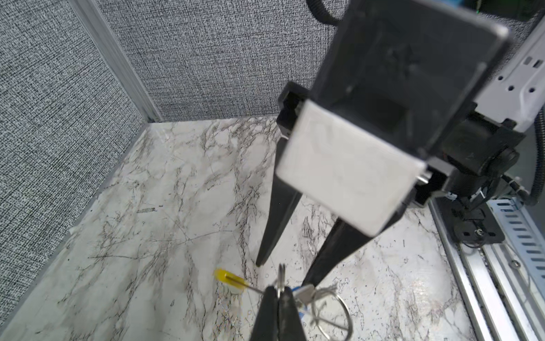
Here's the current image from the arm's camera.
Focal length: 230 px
more distant: pixel [225, 107] or pixel [78, 303] ... Pixel [225, 107].
sensor-to-pixel [174, 197] distance ... 20.2 in.
camera range to pixel [470, 189] ... 14.4 in.
pixel [67, 263] depth estimate ... 17.8 in.
3D dist pixel [174, 197] to pixel [78, 303] ... 8.8 in.
